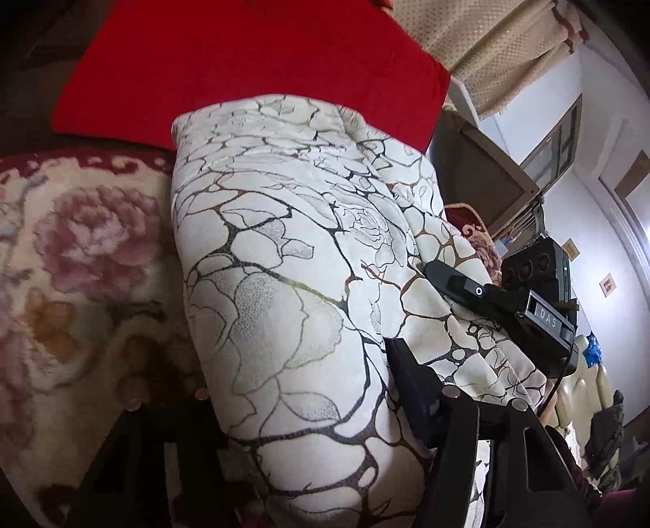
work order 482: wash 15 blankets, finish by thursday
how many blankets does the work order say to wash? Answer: it says to wash 15 blankets.
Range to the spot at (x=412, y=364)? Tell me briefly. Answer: Looks like 0.095 metres.
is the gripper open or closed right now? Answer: it looks open
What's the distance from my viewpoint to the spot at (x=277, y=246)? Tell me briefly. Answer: Looks like 0.094 metres.
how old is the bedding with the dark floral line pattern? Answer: the photo can't tell you how old it is.
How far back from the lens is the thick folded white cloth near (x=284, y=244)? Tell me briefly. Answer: Around 0.096 metres.
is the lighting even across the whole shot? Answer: no, some edges are quite dark
